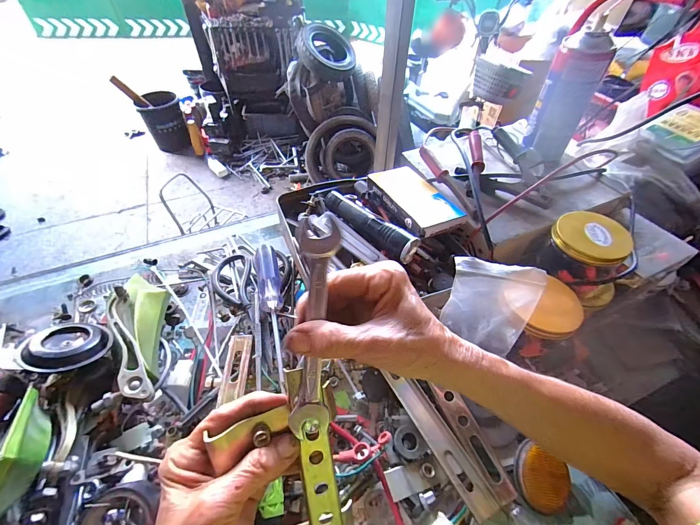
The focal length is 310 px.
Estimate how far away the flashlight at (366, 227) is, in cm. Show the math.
Opposite edges: (324, 199), (414, 254)
Real size across the view ~ 13.7 cm
Apparent size = sqrt((414 - 324)**2 + (254 - 199)**2) = 105 px
Distance from the camera = focal length * real size / apparent size = 310 * 13.7 / 105 = 40.4 cm
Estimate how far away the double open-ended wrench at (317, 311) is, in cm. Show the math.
Opposite edges: (306, 218), (299, 436)
Real size across the view ~ 14.6 cm
Apparent size = sqrt((306 - 299)**2 + (436 - 218)**2) = 218 px
Distance from the camera = focal length * real size / apparent size = 310 * 14.6 / 218 = 20.8 cm
